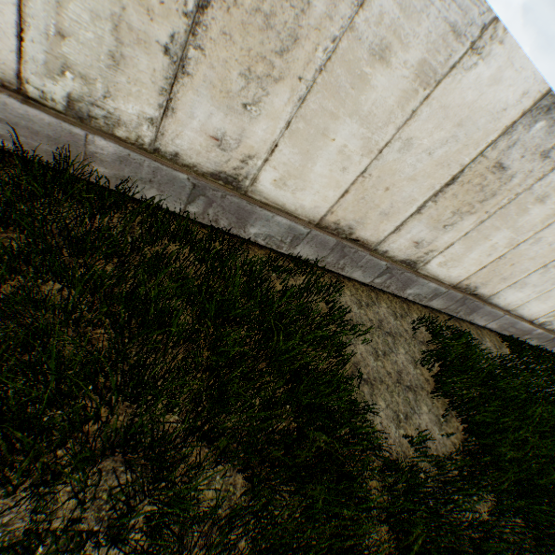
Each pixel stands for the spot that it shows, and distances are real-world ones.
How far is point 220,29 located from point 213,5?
0.17 metres

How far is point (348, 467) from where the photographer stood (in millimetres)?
3195

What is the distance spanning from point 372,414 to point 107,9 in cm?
523

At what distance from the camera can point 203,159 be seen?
3629 millimetres

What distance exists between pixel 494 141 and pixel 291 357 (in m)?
3.80

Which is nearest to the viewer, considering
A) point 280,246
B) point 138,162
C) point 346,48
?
point 346,48

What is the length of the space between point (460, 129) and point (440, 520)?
15.2 ft

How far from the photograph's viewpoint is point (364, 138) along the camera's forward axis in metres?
3.60

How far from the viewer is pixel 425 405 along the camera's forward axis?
485 cm

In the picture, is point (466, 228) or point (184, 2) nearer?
point (184, 2)

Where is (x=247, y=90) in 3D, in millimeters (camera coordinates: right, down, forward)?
(-315, -1965, 3086)

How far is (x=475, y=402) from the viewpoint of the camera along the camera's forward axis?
16.8 ft

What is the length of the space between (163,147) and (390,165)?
2.87 metres

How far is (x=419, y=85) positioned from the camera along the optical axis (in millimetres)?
3185

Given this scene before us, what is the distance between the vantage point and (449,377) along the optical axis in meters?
5.14

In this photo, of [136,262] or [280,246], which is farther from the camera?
[280,246]

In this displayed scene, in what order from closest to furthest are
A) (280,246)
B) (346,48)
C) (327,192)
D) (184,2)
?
(184,2) → (346,48) → (327,192) → (280,246)

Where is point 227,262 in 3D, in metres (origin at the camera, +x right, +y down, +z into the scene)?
(-0.62, -0.20, 3.77)

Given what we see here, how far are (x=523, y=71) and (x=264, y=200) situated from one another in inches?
129

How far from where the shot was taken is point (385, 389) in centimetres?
456

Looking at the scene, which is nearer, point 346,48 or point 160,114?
point 346,48

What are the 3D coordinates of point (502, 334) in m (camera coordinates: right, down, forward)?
(6.46, 1.61, 8.49)

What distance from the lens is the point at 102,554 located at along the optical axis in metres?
2.08
